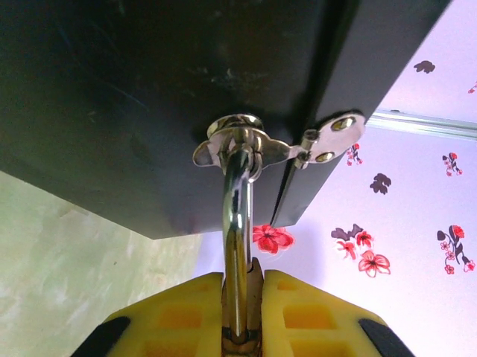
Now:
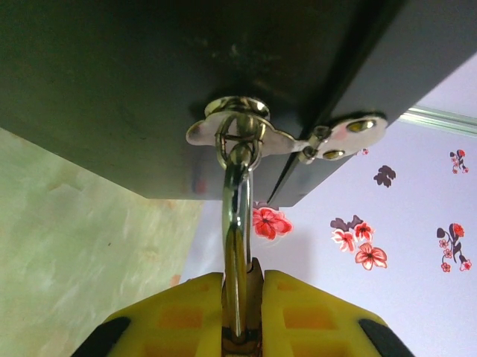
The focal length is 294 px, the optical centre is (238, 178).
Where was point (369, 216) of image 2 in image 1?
[368, 223]
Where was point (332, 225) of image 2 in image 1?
[332, 235]
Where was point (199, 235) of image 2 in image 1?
[203, 254]
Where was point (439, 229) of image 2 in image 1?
[439, 232]
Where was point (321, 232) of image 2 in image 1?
[323, 243]
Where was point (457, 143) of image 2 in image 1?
[449, 147]
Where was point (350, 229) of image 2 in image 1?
[351, 238]
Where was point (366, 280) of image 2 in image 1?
[370, 286]
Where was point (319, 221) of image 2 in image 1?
[320, 232]
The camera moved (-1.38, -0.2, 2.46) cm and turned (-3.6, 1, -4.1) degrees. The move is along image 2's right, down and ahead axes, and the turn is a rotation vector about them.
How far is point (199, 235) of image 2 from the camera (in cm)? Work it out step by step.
Same point in image 1: (203, 254)
Lens distortion: small
Corrected for the turn = (203, 254) rotated by (3.6, -1, 4.1) degrees = (194, 232)
Parallax in x = 194 - 199 = -5 px, too small to triangulate
Estimated depth ≈ 64.0 cm
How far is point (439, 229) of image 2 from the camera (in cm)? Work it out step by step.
Same point in image 1: (439, 232)
Lens distortion: small
Corrected for the turn = (439, 232) rotated by (3.6, -1, 4.1) degrees = (426, 226)
Parallax in x = 426 - 439 = -13 px
Pixels from centre = 426 - 238 = 188 px
Depth = (focal length * move right - pixels from centre * move ahead) / parallax = (294 * (-1.38) - 188 * 2.46) / (-13) = (-405.72 - 462.48) / (-13) = -868.2 / (-13) = 66.8 cm
